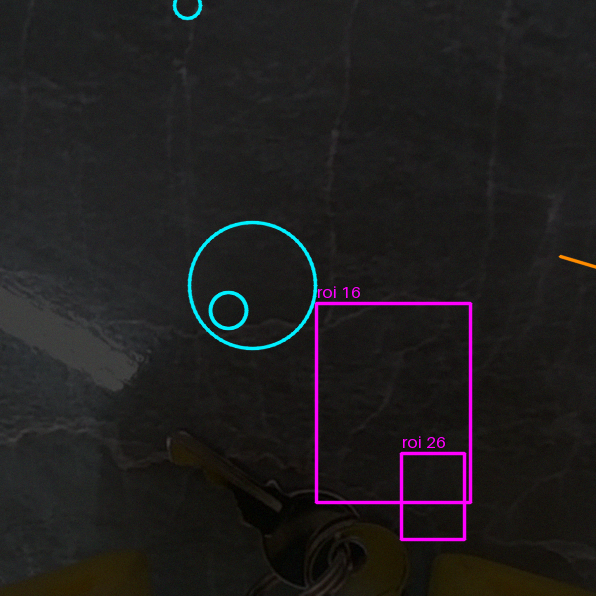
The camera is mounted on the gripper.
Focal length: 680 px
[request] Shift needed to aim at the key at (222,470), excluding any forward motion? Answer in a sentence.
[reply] Go 1.0 cm left and 1.5 cm up.
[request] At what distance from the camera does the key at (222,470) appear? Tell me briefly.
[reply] 9.3 cm or so.
